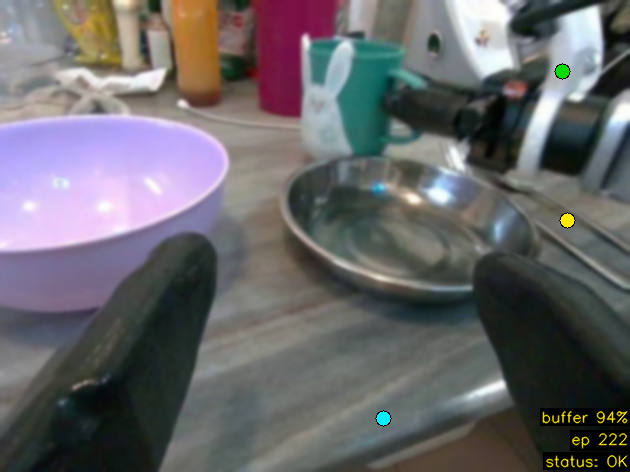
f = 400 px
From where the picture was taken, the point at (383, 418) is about 16.4 cm away.
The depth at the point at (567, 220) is 31.5 cm.
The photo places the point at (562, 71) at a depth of 21.1 cm.
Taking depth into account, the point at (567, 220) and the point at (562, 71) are 14.5 cm apart.
